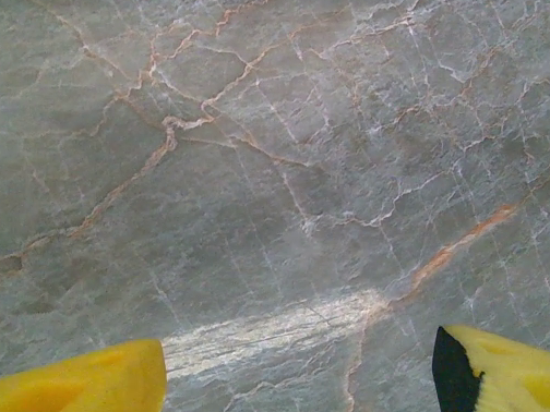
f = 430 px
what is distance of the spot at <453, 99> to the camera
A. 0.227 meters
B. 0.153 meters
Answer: B.
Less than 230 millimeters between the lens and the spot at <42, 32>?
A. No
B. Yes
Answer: B.
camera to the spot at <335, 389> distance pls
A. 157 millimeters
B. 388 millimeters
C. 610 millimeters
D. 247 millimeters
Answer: A.
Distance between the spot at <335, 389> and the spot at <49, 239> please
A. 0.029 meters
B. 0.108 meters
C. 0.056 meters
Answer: B.
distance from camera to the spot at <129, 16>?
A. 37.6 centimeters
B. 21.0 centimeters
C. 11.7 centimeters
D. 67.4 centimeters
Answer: C.
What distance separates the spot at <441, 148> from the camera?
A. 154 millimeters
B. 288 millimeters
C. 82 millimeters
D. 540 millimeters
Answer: A.
